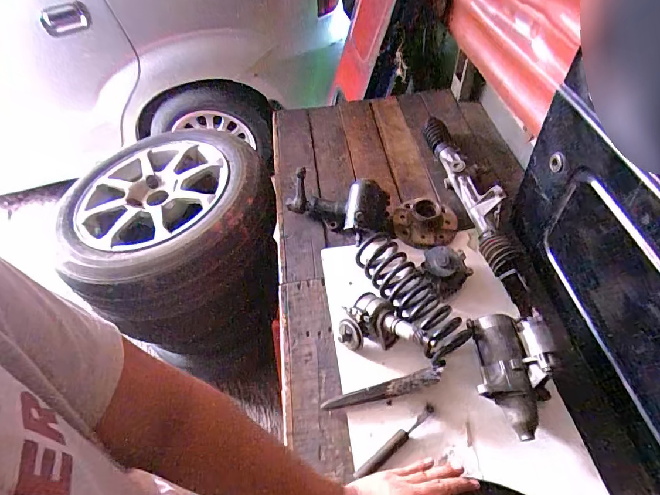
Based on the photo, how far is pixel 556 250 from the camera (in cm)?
72.1

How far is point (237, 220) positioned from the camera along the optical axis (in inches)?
36.92

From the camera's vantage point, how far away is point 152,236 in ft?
3.054

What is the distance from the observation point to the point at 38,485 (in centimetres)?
18.6

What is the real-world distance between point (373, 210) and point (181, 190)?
0.508 meters

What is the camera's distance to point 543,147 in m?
0.709

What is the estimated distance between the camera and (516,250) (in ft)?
2.523

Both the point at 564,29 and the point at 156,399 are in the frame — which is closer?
the point at 156,399

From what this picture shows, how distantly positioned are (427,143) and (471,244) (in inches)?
12.41

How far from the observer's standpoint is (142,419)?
0.324 metres

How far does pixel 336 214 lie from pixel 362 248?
125mm

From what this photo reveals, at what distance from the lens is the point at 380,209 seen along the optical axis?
2.708 feet

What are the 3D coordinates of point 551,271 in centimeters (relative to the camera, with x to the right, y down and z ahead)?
(41.1, 4.4, 72.8)

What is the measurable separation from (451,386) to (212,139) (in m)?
0.891

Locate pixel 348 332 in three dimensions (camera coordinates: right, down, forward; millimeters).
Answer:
(33, 153, 701)

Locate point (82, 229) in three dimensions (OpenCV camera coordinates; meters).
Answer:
(-0.609, -0.046, 0.966)

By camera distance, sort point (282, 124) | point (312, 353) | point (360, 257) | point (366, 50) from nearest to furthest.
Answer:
point (312, 353), point (360, 257), point (282, 124), point (366, 50)

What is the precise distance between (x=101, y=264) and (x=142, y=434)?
0.674m

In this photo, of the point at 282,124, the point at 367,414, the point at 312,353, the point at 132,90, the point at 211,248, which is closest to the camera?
the point at 367,414

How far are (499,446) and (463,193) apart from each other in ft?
1.738

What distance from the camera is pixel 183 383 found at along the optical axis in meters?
0.341

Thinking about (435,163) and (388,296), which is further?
(435,163)

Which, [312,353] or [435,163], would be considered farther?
[435,163]
